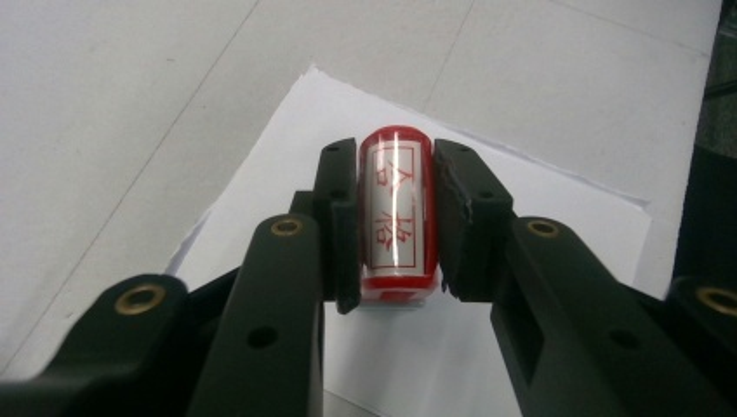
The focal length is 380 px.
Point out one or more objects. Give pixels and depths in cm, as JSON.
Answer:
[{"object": "stamp", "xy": [397, 212], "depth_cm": 10.3}, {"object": "paper sheet", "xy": [558, 209], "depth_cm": 14.3}]

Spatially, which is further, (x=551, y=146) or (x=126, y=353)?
(x=551, y=146)

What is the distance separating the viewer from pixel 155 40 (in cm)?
16.6

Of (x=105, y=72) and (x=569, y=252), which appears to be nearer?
(x=569, y=252)

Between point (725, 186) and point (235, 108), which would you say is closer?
point (235, 108)

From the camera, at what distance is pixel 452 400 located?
0.122 meters

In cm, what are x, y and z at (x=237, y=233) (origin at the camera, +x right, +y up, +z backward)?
(-4.8, -0.9, -13.7)

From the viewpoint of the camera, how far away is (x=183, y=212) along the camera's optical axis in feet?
0.465

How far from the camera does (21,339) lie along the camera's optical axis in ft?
0.417

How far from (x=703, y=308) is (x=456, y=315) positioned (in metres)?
0.077

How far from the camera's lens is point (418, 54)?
16.6cm

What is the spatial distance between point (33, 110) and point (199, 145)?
0.072m

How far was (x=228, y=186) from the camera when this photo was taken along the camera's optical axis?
14.3cm

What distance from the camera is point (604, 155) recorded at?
0.501 ft

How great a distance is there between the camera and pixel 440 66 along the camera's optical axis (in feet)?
0.539

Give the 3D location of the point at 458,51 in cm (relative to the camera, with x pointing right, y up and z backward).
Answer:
(4.0, 7.0, -16.7)

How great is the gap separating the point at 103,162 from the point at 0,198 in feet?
0.125

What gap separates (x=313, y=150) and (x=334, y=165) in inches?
2.01
